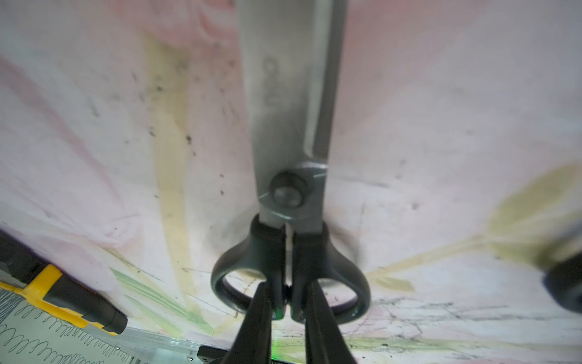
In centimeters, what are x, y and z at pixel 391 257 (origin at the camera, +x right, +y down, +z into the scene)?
(4.2, 3.0, 8.3)

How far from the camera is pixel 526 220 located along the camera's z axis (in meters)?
0.061

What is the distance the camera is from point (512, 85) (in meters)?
0.040

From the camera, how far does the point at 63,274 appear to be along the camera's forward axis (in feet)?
0.506

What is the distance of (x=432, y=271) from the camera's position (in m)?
0.085

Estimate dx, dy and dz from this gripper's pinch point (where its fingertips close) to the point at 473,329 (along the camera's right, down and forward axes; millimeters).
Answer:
(107, 31, 22)

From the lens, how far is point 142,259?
120 mm

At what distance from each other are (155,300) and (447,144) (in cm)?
21.5

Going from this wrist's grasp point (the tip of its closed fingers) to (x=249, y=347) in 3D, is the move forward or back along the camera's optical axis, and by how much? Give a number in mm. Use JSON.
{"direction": "back", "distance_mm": 41}

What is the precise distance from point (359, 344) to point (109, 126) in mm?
211

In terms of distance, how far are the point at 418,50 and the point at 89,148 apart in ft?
0.316

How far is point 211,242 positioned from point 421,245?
87 mm

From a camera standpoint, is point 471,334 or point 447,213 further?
point 471,334

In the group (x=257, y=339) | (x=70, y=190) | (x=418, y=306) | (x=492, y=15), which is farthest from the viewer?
(x=418, y=306)

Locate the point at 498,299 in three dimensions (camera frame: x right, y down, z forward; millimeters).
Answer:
(96, 52, 92)

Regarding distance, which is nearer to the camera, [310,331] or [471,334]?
[310,331]

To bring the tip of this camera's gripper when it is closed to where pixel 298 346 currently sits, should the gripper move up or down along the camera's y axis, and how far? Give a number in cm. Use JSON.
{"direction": "down", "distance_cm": 10.5}

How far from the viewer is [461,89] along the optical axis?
42 millimetres

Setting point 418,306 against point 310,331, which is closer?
point 310,331

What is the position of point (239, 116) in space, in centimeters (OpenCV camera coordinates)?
(-1.2, -1.5, 5.3)

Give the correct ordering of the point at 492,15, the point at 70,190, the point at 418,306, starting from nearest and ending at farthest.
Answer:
the point at 492,15 < the point at 70,190 < the point at 418,306

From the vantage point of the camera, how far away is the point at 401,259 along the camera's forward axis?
0.083 metres

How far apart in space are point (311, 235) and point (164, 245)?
8.0cm

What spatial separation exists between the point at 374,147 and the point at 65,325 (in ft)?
1.578

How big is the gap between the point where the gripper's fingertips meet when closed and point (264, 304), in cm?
3.0

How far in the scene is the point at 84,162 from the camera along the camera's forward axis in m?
0.073

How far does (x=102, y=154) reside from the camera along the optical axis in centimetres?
6.9
